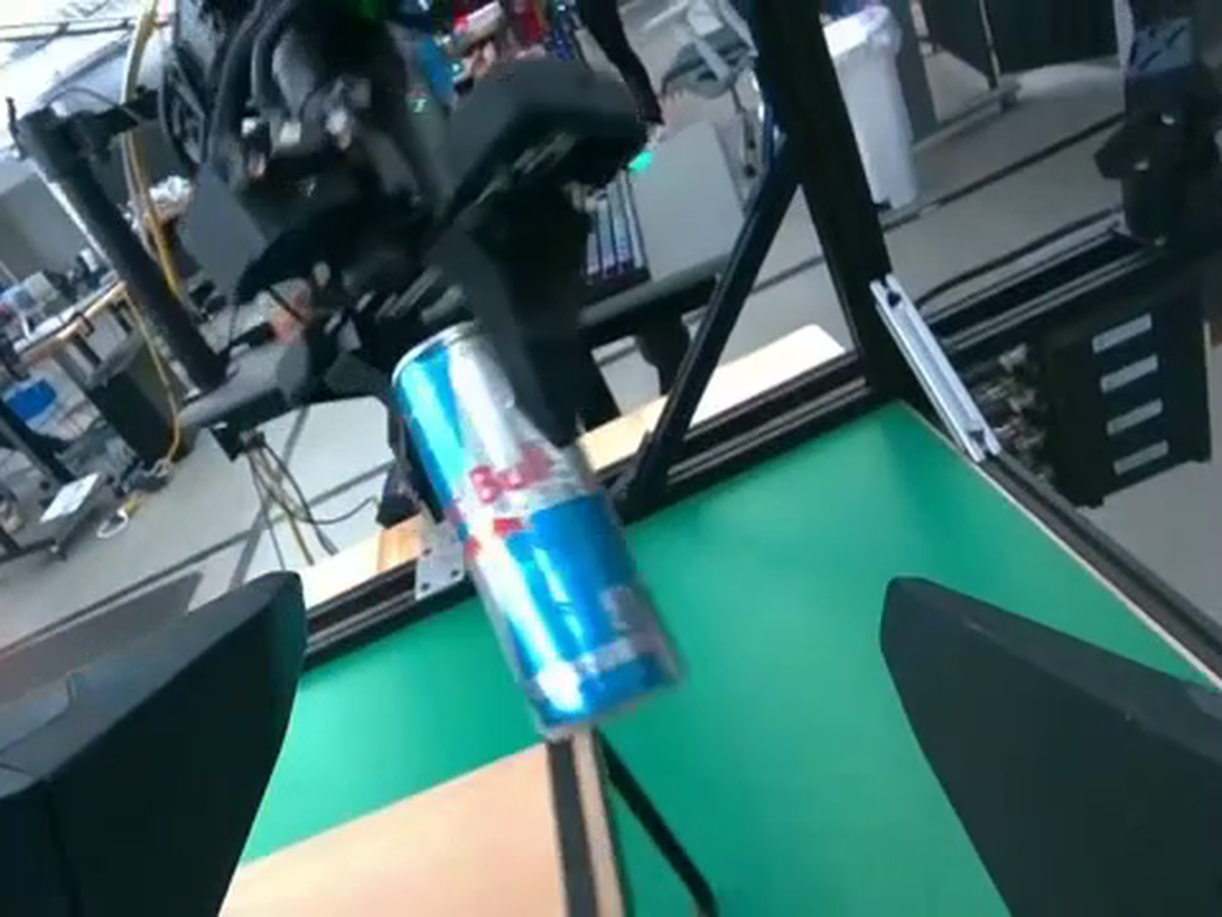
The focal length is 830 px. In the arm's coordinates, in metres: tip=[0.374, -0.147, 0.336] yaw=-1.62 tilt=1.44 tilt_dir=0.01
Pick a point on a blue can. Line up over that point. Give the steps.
Blue can: pixel (540, 533)
Spot straight below the gripper: below the picture
Error right in the picture ≈ -0.036 m
Error up in the picture ≈ 0.135 m
Picture right, in the arm's axes = (cos(yaw), sin(yaw)) = (cos(-1.62), sin(-1.62)) = (-0.049, -0.999)
Picture up, in the arm's axes = (-sin(yaw), cos(yaw)) = (0.999, -0.049)
Move = error right × picture right + error up × picture up = -0.036 × (-0.049, -0.999) + 0.135 × (0.999, -0.049) = (0.137, 0.029) m
New position = tip + move = (0.374, -0.147) + (0.137, 0.029) = (0.511, -0.118) m
Length of the move = √(0.137² + 0.029²) = 0.140 m
Lined up before the move (within 0.02 m)? 0.140 ≥ 0.02, so no
